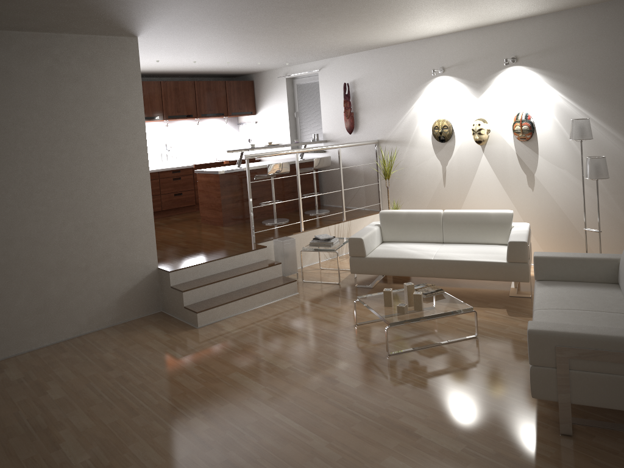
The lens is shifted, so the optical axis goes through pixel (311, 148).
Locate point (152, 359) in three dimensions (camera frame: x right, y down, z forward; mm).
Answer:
(-1299, 1710, 4333)

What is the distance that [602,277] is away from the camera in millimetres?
4217

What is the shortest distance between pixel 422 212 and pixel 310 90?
3.65m

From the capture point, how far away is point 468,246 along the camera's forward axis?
18.4 ft

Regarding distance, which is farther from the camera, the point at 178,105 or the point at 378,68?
the point at 178,105

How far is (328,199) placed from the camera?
8.66 metres

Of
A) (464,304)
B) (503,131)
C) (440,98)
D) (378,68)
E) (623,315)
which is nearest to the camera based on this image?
(623,315)

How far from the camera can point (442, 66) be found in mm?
6806

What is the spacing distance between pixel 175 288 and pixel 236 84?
16.8 feet

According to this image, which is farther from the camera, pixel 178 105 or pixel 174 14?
pixel 178 105

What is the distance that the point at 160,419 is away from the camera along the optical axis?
3.41 metres

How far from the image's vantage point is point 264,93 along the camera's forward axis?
31.8ft

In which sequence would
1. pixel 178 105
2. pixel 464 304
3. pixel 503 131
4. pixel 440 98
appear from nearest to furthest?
pixel 464 304 < pixel 503 131 < pixel 440 98 < pixel 178 105

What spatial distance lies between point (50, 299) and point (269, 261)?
2.22 meters

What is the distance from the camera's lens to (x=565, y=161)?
226 inches

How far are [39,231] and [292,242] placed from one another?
8.80 ft

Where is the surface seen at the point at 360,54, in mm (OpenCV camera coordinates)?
(712, -1384, 7847)

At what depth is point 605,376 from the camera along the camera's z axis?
2830 millimetres

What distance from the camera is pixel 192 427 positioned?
10.8 feet

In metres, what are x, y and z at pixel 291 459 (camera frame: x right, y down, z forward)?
(-0.11, 1.69, 2.91)

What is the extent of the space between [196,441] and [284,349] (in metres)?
1.28

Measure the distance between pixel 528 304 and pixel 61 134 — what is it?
456 centimetres

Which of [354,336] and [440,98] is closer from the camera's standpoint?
[354,336]
